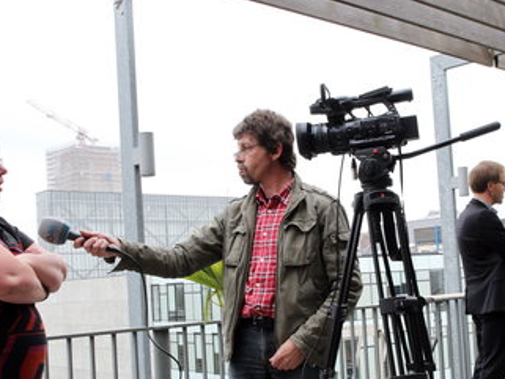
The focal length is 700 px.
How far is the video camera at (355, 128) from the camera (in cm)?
215.8
